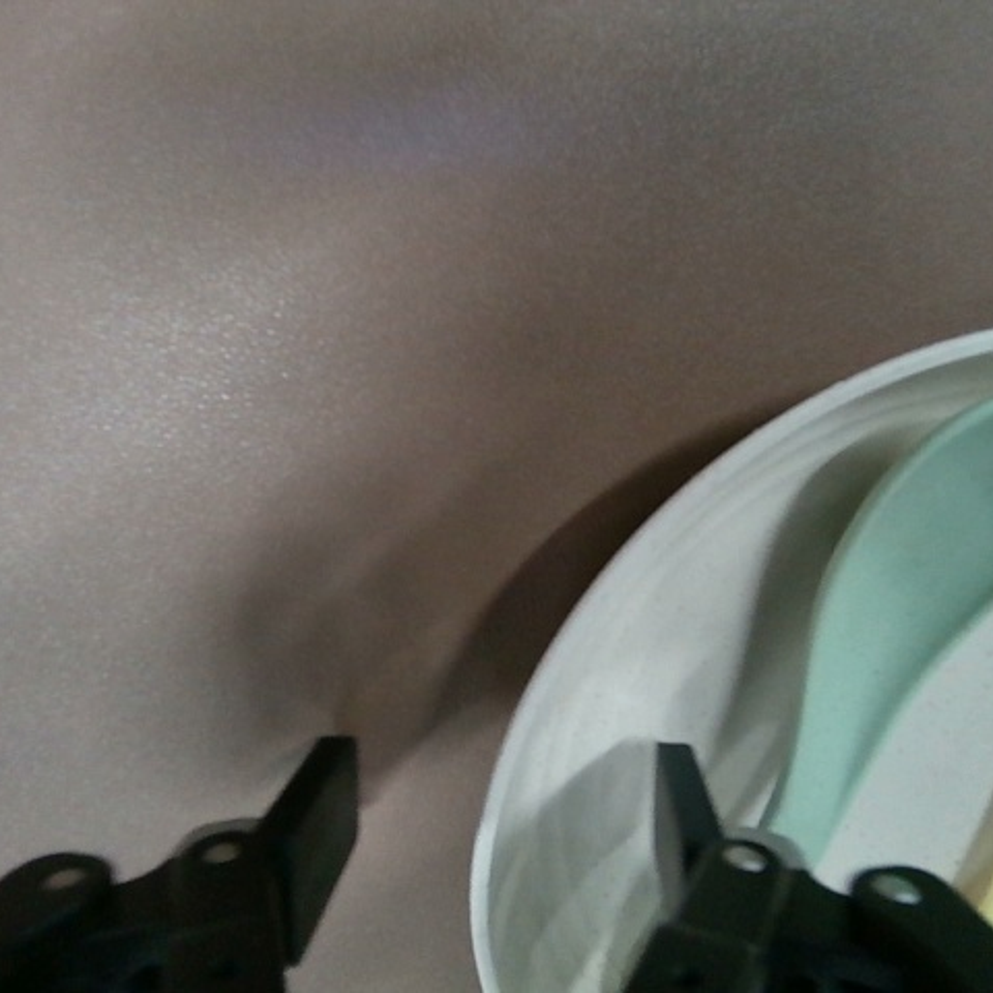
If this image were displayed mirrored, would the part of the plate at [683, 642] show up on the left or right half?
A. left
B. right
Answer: A. left
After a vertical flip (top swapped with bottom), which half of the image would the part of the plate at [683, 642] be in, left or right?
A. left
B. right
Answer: B. right
